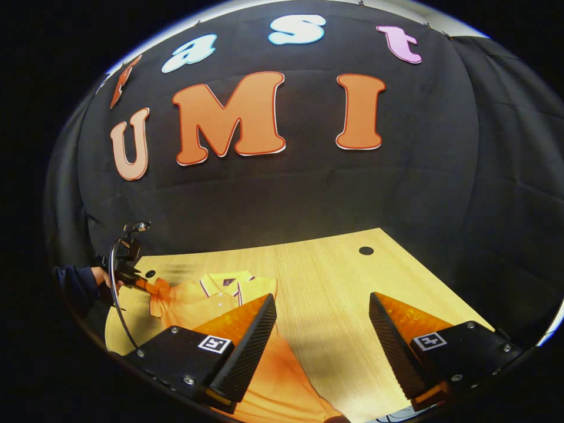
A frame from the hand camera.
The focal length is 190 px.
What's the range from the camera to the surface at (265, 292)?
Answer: 43.8 cm
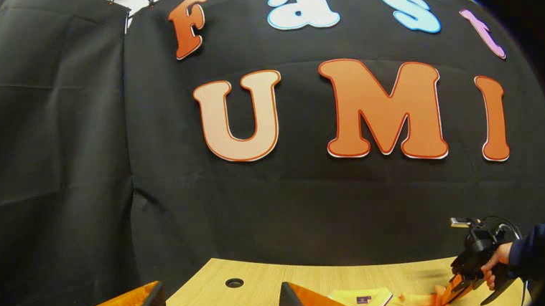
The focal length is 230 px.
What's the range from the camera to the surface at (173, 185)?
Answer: 78.6 cm
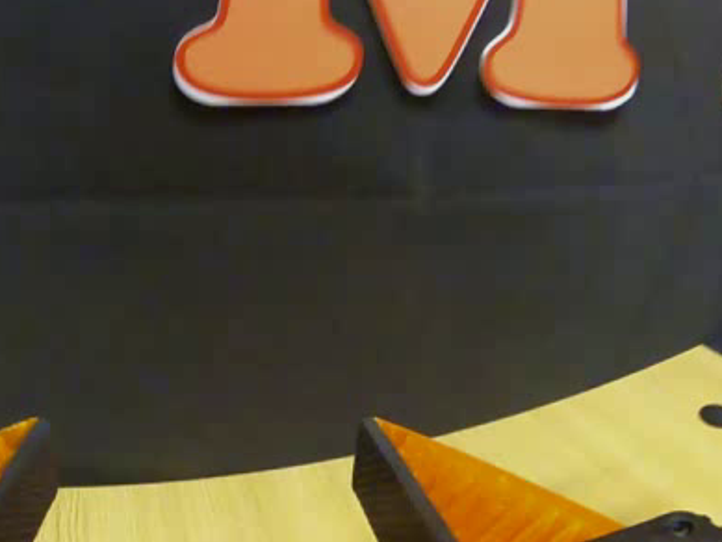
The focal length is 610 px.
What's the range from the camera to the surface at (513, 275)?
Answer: 51.4 cm
